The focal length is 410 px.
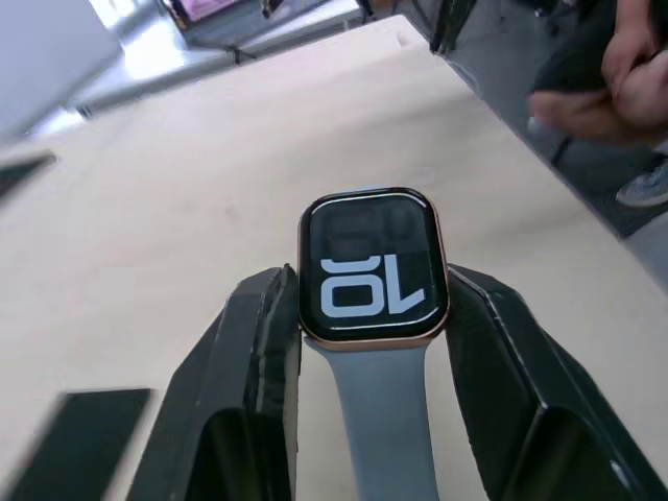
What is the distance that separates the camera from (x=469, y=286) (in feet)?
0.28

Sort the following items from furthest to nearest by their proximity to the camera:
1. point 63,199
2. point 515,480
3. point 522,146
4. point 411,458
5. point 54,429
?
point 63,199, point 522,146, point 54,429, point 411,458, point 515,480

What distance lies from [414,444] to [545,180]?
23.8 cm

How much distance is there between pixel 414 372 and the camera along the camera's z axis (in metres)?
0.09

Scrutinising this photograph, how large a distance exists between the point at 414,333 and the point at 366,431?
0.03m

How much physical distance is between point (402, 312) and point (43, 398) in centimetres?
24.6

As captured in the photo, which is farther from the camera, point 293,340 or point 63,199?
point 63,199

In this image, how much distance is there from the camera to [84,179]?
1.617 feet

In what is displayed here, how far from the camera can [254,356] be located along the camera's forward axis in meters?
0.06

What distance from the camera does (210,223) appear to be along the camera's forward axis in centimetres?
33.8

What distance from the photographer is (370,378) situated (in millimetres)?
90

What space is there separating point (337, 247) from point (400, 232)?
1.5 centimetres

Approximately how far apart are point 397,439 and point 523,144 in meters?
0.28

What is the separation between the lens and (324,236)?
0.337 feet

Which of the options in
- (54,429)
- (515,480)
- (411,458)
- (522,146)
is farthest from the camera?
(522,146)

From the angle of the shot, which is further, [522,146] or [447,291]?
[522,146]

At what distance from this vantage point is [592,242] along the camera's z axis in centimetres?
21.6

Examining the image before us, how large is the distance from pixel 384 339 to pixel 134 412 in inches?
7.08

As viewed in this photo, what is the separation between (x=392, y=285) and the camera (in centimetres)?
9.2

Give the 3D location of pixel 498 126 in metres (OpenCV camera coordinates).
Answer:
(0.136, -0.101, 0.334)

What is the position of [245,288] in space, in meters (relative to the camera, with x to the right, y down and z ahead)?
(-0.018, 0.008, 0.087)

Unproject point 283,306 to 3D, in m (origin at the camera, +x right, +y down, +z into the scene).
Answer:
(-0.010, 0.011, 0.084)

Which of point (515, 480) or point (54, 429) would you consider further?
point (54, 429)
